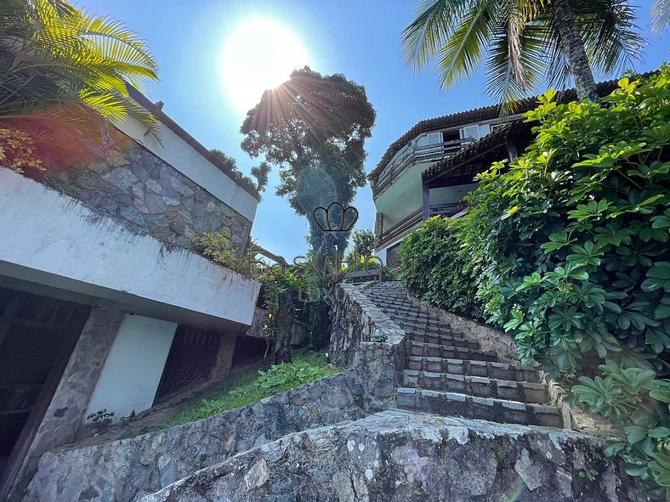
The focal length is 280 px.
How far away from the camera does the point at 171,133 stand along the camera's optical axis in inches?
243

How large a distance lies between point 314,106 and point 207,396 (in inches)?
566

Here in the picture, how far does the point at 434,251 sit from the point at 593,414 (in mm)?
4037

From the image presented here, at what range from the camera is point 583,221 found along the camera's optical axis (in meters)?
2.13

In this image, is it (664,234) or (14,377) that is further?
(14,377)

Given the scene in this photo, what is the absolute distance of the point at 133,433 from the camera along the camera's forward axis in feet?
13.5

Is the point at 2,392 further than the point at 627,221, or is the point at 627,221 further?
the point at 2,392

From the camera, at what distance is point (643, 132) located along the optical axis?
6.40 ft

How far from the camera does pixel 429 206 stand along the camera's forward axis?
13.1m

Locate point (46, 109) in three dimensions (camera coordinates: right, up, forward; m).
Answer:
(-4.06, 1.98, 3.88)

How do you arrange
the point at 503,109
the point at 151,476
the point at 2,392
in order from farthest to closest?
the point at 503,109, the point at 2,392, the point at 151,476

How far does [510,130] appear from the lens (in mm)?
9891

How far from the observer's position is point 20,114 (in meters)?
3.74

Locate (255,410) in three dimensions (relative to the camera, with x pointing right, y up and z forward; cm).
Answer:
(-97, -195, 336)

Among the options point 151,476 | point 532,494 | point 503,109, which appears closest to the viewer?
point 532,494

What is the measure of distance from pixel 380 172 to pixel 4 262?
17290 millimetres

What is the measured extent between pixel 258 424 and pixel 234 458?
170cm

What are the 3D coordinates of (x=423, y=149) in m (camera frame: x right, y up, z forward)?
(4.53, 5.21, 14.20)

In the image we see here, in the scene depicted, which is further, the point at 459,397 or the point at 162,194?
the point at 162,194

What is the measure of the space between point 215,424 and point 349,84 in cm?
1653

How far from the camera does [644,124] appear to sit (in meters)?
2.10

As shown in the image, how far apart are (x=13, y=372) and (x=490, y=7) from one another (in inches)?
455

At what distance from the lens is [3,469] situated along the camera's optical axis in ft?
13.5
